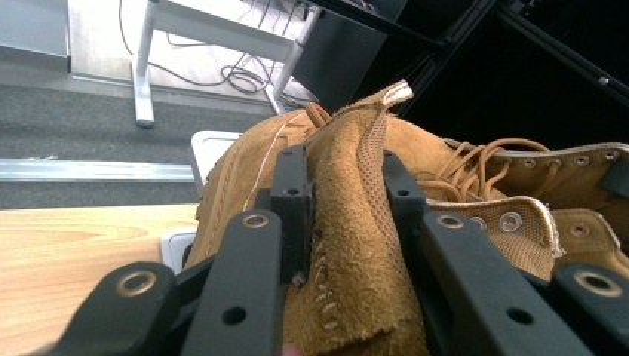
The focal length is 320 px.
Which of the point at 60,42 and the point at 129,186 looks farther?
the point at 60,42

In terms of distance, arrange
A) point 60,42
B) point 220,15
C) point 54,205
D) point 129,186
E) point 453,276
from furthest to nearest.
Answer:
point 220,15 → point 60,42 → point 129,186 → point 54,205 → point 453,276

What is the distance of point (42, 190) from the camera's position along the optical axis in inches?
39.10

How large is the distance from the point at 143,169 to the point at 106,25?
101.4 cm

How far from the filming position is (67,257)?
327 mm

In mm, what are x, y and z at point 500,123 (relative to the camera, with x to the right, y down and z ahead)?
(762, -222, 1310)

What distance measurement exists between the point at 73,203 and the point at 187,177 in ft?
1.266

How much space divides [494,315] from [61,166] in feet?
4.396

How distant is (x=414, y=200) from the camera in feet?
0.276

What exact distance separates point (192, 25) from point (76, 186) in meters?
0.890

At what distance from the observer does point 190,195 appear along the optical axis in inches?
49.24

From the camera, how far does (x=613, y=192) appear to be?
0.744 feet

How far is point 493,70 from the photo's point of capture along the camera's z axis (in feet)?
4.280

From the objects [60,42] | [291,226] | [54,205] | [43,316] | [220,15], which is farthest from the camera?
[220,15]

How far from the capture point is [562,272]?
0.061 m

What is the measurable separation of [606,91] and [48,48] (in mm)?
1988

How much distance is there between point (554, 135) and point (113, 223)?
4.503 feet

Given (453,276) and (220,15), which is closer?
(453,276)

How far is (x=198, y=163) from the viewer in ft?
0.877

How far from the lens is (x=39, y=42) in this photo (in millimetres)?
1242

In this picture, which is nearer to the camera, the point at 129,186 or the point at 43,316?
the point at 43,316

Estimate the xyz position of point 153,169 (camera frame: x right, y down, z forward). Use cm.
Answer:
(-61.8, -3.2, 123.3)

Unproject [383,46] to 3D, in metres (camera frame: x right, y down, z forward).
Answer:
(0.329, -0.626, 1.527)
